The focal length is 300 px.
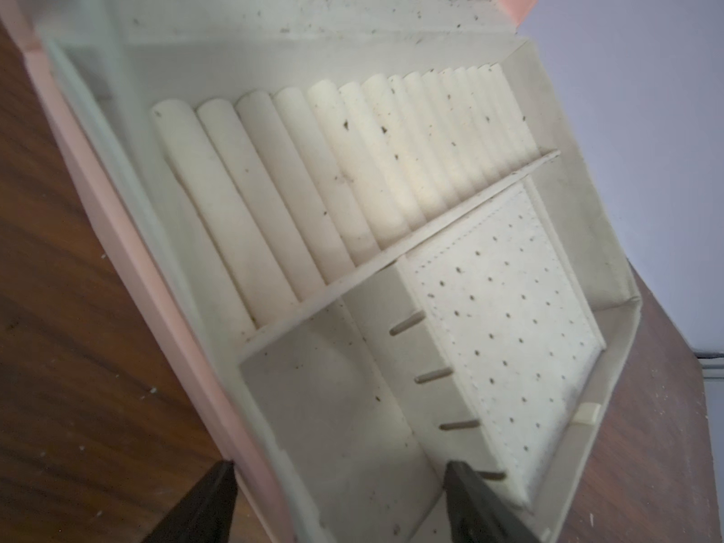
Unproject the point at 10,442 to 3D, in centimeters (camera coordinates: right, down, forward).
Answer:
(-11.5, 5.2, 8.7)

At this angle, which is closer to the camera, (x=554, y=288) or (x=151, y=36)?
(x=151, y=36)

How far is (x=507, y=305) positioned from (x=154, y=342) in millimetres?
156

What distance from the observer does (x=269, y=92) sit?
11.0 centimetres

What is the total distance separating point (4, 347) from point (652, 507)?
546 millimetres

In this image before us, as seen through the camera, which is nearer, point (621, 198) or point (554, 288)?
point (554, 288)

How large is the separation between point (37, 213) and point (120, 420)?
79 millimetres

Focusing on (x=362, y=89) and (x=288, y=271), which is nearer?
(x=288, y=271)

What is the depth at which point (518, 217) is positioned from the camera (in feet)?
0.557

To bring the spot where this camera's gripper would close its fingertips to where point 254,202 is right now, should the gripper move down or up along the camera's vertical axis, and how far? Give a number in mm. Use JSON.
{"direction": "up", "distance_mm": 77}

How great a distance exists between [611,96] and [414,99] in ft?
1.150

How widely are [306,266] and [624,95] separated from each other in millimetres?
438

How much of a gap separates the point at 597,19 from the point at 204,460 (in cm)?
47.2

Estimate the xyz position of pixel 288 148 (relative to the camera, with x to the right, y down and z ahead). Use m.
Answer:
(-0.027, -0.041, 0.108)

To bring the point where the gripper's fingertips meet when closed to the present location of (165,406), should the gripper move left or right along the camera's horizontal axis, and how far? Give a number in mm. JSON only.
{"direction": "left", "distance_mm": 71}

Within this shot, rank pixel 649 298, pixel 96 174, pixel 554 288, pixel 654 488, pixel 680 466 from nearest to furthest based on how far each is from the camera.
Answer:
pixel 96 174, pixel 554 288, pixel 654 488, pixel 680 466, pixel 649 298

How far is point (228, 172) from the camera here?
3.90 inches

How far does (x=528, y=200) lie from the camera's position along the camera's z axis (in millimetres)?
180

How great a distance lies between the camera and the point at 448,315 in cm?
12.4

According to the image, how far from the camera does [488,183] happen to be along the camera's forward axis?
16.8 centimetres

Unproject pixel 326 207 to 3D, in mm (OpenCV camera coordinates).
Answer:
(-14, -21, 112)

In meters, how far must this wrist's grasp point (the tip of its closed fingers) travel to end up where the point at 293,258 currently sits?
0.062

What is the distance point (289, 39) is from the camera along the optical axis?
0.100m

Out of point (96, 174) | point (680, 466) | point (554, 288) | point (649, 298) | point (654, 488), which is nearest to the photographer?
point (96, 174)

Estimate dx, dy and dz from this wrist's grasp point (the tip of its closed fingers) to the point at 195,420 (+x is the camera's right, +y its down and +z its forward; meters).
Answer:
(-0.062, 0.003, 0.027)

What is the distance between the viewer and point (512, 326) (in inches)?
5.84

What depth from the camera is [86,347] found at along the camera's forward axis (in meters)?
0.104
